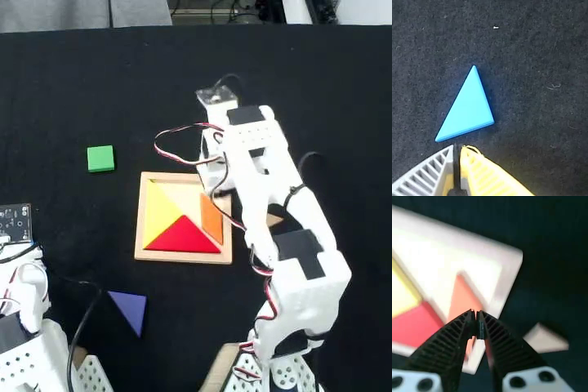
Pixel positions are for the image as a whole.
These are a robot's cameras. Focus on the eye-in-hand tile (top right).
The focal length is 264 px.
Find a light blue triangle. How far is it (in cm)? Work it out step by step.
Location: (467, 108)
Endpoints: (453, 102), (493, 123)
Apparent span = sqrt((493 - 453)^2 + (123 - 102)^2) = 45 px
Actual span ≈ 2.4 cm
Depth = focal length * actual span / apparent span = 264 * 2.4 / 45 = 14.1 cm
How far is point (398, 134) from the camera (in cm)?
15.4
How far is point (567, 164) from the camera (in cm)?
13.5
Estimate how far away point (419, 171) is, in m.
0.110
